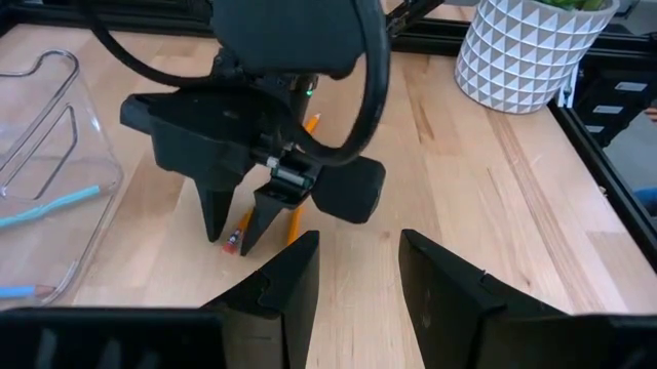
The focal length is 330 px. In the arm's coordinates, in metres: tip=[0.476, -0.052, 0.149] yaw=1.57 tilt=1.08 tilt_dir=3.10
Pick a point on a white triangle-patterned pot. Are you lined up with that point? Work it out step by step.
White triangle-patterned pot: at (530, 39)
Where the gripper would land if it went straight down: (329, 364)
Gap right in the picture ~ 0.198 m
Gap up in the picture ~ 0.281 m
Picture right, in the arm's axes = (cos(yaw), sin(yaw)) = (cos(1.57), sin(1.57)) = (0.001, 1.000)
Picture up, in the arm's axes = (-sin(yaw), cos(yaw)) = (-1.000, 0.001)
Move = gap right * picture right + gap up * picture up = 0.198 * (0.001, 1.000) + 0.281 * (-1.000, 0.001) = (-0.281, 0.198) m
New position = tip + move = (0.476, -0.052) + (-0.281, 0.198) = (0.195, 0.146) m
Distance to move = sqrt((-0.281)**2 + 0.198**2) = 0.344 m
Lined up (within 0.02 m)? 0.344 >= 0.02, so no
